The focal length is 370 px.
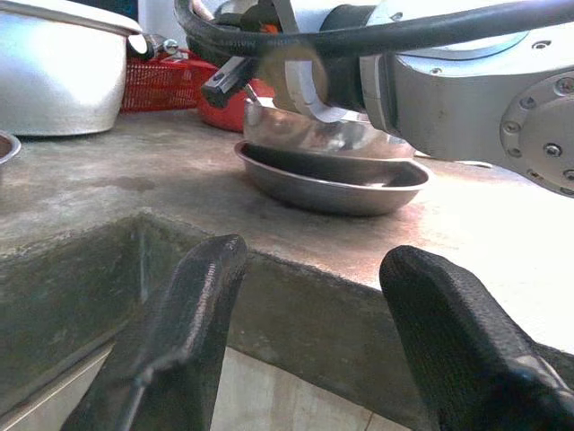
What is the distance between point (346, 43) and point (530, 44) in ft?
0.215

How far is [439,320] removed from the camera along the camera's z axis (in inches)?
2.79

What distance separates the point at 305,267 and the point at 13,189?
0.201m

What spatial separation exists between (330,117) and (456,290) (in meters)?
0.155

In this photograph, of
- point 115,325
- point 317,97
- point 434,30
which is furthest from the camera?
point 115,325

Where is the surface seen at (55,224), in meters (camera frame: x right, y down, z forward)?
(-0.131, 0.006, 0.200)

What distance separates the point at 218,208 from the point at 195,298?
18.9 centimetres

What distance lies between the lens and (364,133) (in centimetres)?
24.1

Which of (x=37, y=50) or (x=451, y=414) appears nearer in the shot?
(x=451, y=414)

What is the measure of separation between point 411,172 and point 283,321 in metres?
0.168

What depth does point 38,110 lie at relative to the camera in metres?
0.340

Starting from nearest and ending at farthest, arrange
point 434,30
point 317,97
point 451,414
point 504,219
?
point 451,414, point 434,30, point 317,97, point 504,219

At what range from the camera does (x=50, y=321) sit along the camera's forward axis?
0.629ft

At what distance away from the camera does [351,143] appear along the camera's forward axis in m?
0.243

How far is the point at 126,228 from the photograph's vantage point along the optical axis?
0.730ft

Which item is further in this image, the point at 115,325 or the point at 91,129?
the point at 91,129

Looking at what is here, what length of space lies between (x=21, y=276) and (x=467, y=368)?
0.631 feet

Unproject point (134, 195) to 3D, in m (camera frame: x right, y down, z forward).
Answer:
(-0.110, -0.013, 0.254)

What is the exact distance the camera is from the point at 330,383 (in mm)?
211

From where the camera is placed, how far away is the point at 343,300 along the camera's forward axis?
188mm

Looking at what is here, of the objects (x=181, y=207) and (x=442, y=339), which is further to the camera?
(x=181, y=207)

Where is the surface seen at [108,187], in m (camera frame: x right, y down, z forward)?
(-0.133, -0.019, 0.263)

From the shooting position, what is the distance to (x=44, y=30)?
1.019 ft
